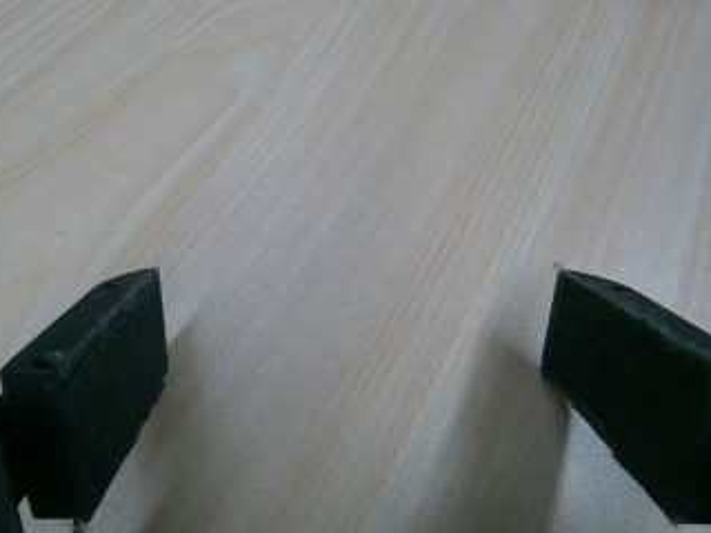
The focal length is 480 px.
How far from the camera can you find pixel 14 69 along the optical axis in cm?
13.6

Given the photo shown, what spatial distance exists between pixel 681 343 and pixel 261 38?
0.137 metres

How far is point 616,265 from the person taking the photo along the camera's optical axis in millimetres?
120

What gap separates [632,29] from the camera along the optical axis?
6.44 inches

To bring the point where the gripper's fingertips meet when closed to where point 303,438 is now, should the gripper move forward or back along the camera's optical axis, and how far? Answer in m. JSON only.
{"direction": "back", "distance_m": 0.019}

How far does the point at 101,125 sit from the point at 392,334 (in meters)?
0.098

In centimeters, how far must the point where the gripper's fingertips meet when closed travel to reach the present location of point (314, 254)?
1.4

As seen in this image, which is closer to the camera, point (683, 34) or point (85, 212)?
point (85, 212)

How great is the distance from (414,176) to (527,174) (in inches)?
1.18

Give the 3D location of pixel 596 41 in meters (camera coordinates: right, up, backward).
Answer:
(0.076, 0.072, -0.160)

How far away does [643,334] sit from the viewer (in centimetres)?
7.3

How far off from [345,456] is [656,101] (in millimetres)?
135

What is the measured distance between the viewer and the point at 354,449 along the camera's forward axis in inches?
3.73

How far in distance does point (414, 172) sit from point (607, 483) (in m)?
0.081

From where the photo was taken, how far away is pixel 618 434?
0.078m

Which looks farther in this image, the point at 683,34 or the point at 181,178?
the point at 683,34

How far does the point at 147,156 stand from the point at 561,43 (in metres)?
0.132

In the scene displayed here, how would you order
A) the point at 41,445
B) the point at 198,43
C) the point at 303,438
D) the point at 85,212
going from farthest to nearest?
the point at 198,43 > the point at 85,212 > the point at 303,438 > the point at 41,445

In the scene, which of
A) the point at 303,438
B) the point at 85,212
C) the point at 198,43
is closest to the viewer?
the point at 303,438

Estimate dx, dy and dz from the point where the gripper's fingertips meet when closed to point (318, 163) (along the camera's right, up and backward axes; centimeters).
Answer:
(-0.9, 3.5, -1.4)

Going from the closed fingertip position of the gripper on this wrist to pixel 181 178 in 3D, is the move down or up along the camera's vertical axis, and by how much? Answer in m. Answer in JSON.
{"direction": "up", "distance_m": 0.030}

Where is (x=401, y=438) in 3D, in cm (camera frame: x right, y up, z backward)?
(0.9, -3.4, -9.7)

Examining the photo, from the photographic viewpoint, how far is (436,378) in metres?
0.103

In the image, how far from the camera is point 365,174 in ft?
0.417

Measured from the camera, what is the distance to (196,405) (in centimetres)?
9.6

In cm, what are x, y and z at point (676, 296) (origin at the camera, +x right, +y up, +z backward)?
(7.4, -0.7, -11.7)
